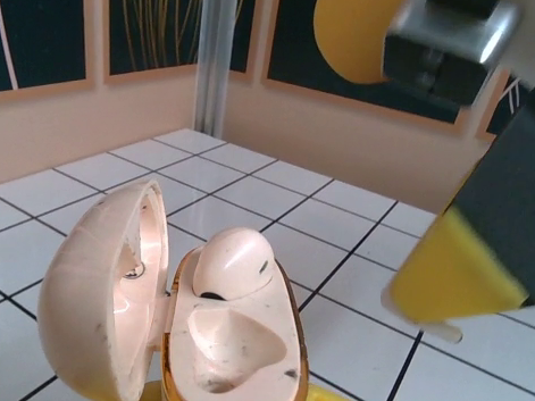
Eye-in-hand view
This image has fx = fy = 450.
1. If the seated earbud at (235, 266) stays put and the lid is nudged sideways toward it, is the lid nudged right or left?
right
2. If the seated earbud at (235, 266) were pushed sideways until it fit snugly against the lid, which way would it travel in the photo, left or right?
left
